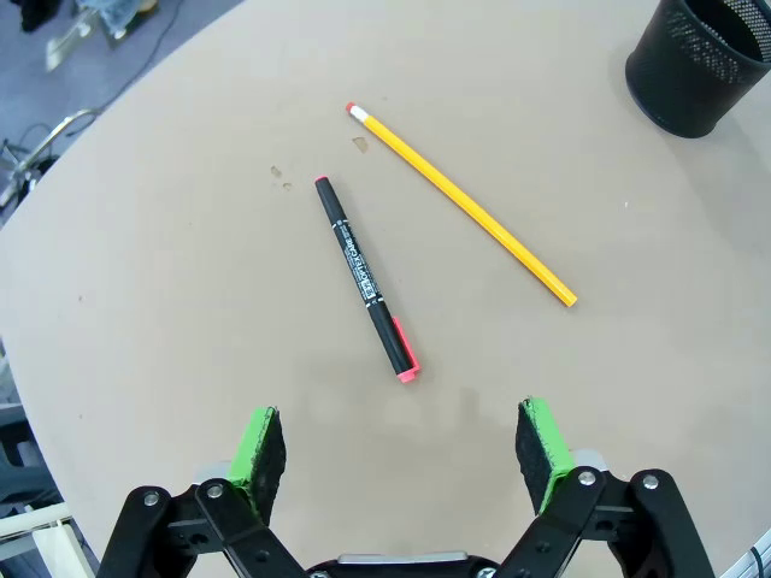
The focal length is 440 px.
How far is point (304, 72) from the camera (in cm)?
28.2
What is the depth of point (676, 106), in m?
0.213
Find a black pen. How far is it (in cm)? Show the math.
Position in the image: (364, 277)
Endpoints: (317, 181), (412, 380)
Apparent span = sqrt((412 - 317)^2 + (380 - 181)^2) = 221 px
Actual span ≈ 13.2 cm
Depth = focal length * actual span / apparent span = 440 * 13.2 / 221 = 26.3 cm
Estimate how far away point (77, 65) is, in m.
1.505
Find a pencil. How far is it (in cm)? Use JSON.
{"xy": [464, 205], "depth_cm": 24.9}
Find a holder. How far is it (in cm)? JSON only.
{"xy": [699, 66], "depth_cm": 16.9}
